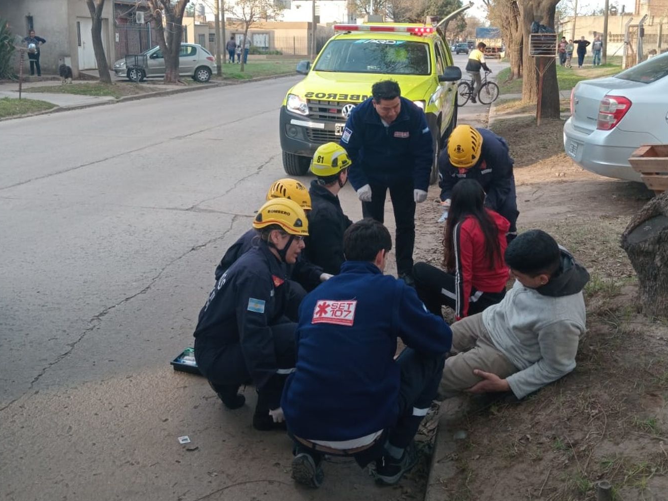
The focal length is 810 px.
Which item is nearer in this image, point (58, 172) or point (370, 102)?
point (370, 102)

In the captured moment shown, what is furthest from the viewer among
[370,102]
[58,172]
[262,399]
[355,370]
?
[58,172]

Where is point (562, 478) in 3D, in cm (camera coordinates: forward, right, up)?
(349, 99, -99)

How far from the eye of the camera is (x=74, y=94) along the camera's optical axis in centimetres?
2569

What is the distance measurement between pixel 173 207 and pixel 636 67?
6.09 metres

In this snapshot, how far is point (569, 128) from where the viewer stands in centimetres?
978

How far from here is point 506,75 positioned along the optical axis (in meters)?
36.6

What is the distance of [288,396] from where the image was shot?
3.76 meters

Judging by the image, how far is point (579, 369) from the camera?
168 inches

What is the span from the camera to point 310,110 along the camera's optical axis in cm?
1103

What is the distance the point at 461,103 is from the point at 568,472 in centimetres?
2261

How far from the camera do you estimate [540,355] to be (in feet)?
14.0

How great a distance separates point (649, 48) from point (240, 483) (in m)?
46.0

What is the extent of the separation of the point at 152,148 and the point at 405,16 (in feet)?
173

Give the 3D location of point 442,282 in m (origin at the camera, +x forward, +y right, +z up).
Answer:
(5.41, 0.73, -0.21)

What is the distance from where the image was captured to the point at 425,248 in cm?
819

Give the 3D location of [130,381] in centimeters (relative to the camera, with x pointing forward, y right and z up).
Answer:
(499, -126, -81)

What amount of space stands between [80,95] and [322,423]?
24017 millimetres

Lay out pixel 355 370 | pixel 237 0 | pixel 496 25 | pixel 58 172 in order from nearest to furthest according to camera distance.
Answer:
pixel 355 370 → pixel 58 172 → pixel 496 25 → pixel 237 0

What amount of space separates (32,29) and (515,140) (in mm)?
25737

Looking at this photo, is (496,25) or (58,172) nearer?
(58,172)

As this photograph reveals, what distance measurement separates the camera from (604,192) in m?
9.93

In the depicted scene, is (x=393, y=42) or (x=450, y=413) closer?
(x=450, y=413)
